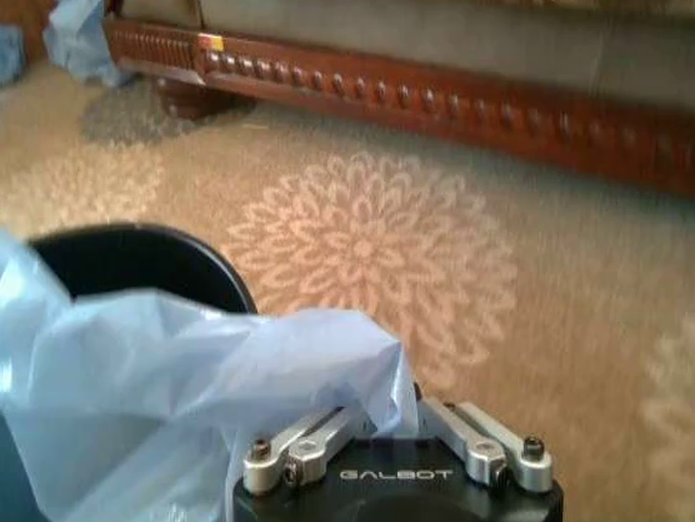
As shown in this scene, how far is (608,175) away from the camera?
1.835 feet

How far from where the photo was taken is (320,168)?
2.534 ft

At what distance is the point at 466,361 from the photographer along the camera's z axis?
1.614ft

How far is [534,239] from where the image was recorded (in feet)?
2.01

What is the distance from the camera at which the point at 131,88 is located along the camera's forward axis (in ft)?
3.41

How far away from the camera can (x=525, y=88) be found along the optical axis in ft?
1.86

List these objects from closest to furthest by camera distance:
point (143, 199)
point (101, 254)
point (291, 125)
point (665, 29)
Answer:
point (101, 254)
point (665, 29)
point (143, 199)
point (291, 125)

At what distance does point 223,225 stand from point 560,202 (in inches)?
22.09

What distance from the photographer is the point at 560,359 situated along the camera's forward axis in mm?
484

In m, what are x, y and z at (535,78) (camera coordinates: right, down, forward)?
(0.265, -0.193, 0.561)

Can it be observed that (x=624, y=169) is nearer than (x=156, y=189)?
Yes

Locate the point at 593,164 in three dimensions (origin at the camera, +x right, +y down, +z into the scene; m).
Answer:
(0.348, -0.102, 0.562)

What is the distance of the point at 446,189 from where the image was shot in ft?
2.32

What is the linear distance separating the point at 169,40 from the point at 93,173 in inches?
9.46

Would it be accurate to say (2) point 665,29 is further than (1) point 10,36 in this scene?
No

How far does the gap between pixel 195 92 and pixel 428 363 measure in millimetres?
695

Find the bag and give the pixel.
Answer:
(183, 366)

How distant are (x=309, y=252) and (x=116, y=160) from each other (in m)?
0.46
